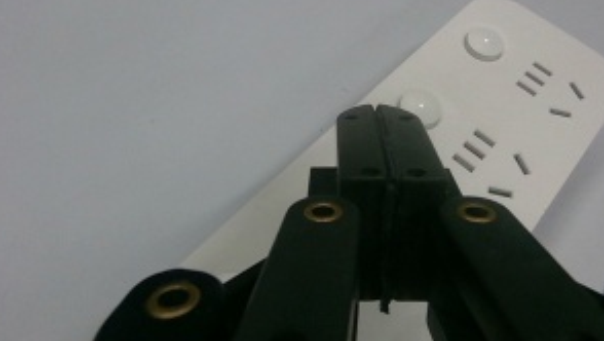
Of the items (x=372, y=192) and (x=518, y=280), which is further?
(x=372, y=192)

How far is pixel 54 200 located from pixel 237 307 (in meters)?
0.122

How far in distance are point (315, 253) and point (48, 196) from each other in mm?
134

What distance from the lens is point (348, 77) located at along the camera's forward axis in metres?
0.194

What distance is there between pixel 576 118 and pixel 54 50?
209mm

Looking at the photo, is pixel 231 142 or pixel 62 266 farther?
pixel 231 142

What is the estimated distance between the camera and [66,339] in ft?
0.468

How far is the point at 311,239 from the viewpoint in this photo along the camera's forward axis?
0.071 meters

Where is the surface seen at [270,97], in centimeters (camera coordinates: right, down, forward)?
(-1.3, -3.0, 18.7)

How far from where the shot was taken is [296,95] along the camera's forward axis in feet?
0.618

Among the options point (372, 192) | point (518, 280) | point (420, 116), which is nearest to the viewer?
point (518, 280)

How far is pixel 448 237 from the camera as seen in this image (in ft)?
0.235

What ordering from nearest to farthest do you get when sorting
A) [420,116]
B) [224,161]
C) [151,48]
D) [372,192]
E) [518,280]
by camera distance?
1. [518,280]
2. [372,192]
3. [420,116]
4. [224,161]
5. [151,48]

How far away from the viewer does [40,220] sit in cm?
16.1

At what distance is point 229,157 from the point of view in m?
0.174

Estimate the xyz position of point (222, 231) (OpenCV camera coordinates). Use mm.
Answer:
(-22, 17, 127)

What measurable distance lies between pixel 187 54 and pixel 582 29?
19.3 centimetres

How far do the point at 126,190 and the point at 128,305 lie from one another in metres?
0.111

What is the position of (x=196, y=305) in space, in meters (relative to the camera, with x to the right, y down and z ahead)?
(-0.014, 0.019, 0.063)

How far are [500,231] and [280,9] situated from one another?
0.564ft

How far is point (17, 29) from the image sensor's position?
203 mm

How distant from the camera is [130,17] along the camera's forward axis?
0.208 metres

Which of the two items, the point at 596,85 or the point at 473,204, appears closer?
the point at 473,204
